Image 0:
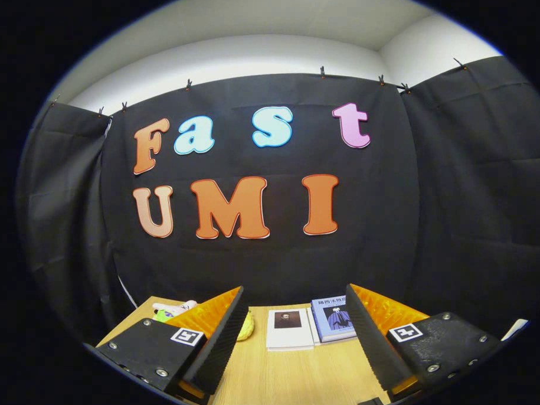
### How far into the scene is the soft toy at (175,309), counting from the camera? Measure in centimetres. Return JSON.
{"answer_cm": 61.0}

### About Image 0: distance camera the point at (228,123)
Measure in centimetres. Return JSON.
{"answer_cm": 86.7}

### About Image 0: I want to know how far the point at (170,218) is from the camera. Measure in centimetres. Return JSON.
{"answer_cm": 88.5}

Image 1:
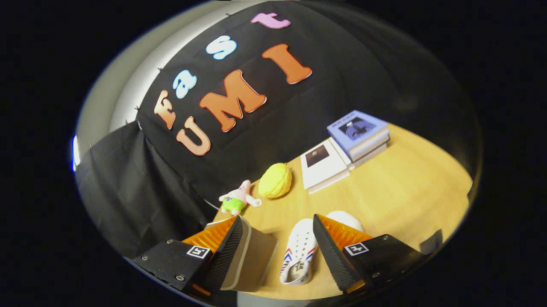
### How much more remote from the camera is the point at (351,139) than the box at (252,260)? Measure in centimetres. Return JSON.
{"answer_cm": 13.4}

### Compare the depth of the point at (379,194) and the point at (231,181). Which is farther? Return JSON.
{"answer": "point at (231,181)"}

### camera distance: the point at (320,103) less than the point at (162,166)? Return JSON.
{"answer": true}

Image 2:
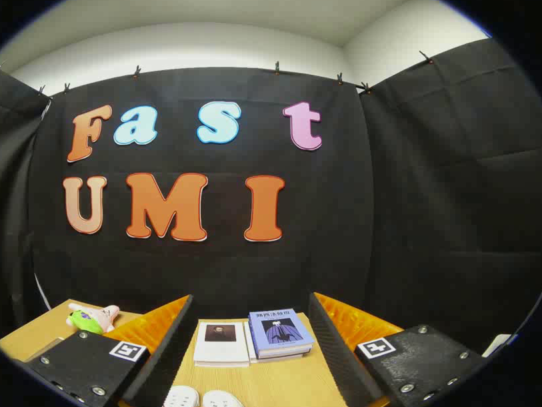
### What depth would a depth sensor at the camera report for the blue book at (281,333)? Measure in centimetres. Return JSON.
{"answer_cm": 51.1}

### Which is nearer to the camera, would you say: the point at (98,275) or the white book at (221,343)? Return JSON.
{"answer": "white book at (221,343)"}

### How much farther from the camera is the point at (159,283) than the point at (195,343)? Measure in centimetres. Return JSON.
{"answer_cm": 24.4}

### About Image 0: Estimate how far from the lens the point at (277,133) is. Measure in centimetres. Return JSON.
{"answer_cm": 85.0}

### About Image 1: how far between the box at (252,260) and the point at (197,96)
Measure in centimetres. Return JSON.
{"answer_cm": 100.1}

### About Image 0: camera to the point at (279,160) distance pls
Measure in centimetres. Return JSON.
{"answer_cm": 84.3}

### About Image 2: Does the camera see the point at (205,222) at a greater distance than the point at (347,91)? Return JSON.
{"answer": false}

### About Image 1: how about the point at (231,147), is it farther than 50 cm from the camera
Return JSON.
{"answer": true}

